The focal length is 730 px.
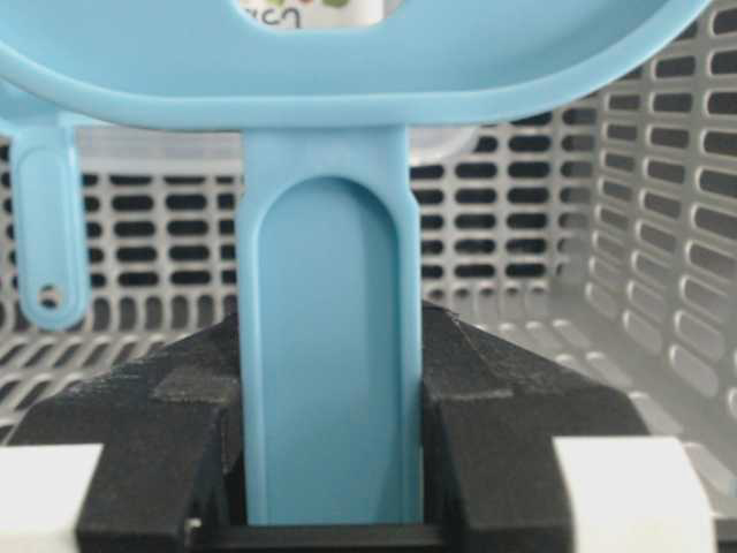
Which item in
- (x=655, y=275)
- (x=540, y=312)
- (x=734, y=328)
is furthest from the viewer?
(x=540, y=312)

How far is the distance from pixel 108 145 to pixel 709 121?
25.7 centimetres

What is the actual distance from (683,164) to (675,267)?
4.6 cm

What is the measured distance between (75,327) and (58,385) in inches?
2.20

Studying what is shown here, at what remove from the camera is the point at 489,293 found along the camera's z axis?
0.426 meters

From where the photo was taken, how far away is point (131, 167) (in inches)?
12.91

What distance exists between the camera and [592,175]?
0.399 meters

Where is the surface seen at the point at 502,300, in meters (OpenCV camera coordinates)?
(0.085, 0.016, 0.421)

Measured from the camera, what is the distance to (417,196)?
1.367 feet

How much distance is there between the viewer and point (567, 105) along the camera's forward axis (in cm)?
40.2

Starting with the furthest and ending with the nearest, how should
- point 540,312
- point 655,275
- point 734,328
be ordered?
point 540,312
point 655,275
point 734,328

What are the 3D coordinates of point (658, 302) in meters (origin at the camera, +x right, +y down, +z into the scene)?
(0.141, 0.014, 0.341)

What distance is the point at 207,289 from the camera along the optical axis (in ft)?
1.367

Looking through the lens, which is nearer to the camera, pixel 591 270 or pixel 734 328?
pixel 734 328

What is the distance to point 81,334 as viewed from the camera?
0.407 meters

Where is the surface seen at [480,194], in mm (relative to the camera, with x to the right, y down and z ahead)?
(71, -44, 416)

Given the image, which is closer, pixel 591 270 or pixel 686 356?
pixel 686 356

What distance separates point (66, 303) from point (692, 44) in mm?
283

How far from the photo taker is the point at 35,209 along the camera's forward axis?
0.982 ft

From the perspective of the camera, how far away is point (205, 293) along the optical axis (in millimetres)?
417

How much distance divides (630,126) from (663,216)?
0.189 feet

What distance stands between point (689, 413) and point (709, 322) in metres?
0.039

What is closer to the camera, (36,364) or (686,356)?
(686,356)
